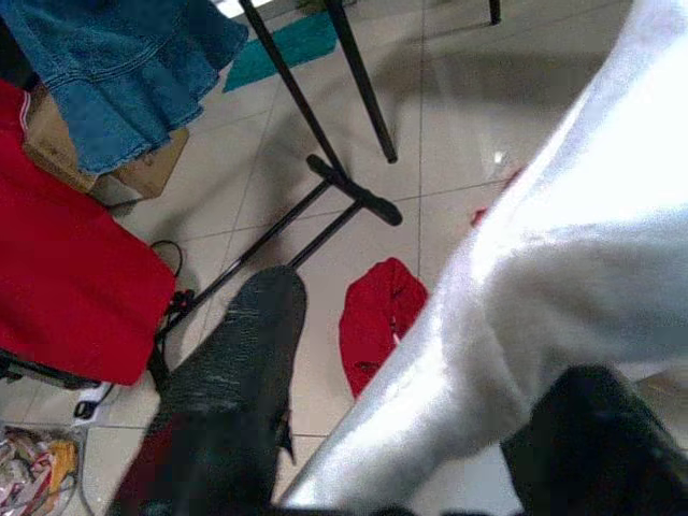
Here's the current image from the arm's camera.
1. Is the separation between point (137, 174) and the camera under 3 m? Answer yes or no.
Yes.
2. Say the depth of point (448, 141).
About 1.019 m.
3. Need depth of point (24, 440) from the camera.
About 0.897 m.
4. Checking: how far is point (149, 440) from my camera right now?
About 0.062 m.
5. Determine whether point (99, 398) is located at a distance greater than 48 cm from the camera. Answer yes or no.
Yes.
